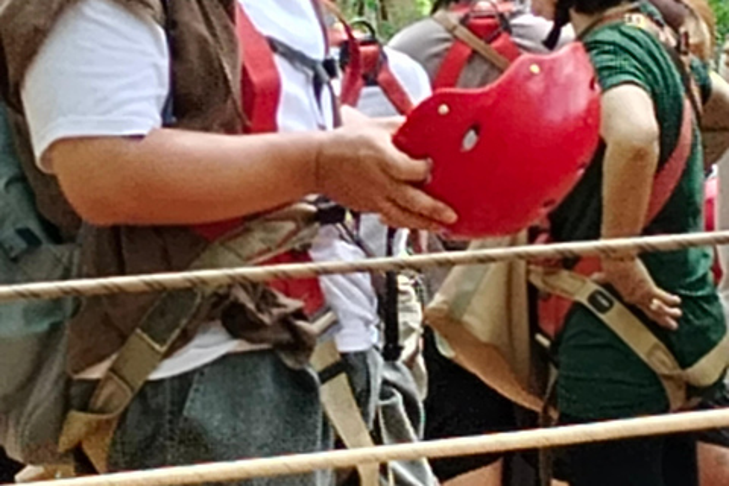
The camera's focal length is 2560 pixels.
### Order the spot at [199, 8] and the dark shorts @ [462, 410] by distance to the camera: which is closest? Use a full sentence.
Checking the spot at [199, 8] against the dark shorts @ [462, 410], the one with less depth is the spot at [199, 8].

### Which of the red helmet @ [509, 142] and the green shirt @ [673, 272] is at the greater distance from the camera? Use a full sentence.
Comparing how far the red helmet @ [509, 142] and the green shirt @ [673, 272] are from the camera, the farther is the green shirt.

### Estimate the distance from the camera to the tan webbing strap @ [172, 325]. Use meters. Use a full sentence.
The camera sees the tan webbing strap @ [172, 325] at a depth of 2.90 metres.

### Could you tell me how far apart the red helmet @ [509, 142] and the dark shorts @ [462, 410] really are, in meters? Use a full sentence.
The estimated distance from the dark shorts @ [462, 410] to the red helmet @ [509, 142] is 1.70 metres.

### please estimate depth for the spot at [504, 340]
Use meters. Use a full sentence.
The camera sees the spot at [504, 340] at a depth of 4.29 metres.

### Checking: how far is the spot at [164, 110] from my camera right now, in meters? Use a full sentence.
The distance between the lens and the spot at [164, 110] is 2.85 metres.

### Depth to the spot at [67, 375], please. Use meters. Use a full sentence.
Measured from the camera, the spot at [67, 375] is 2.95 metres away.

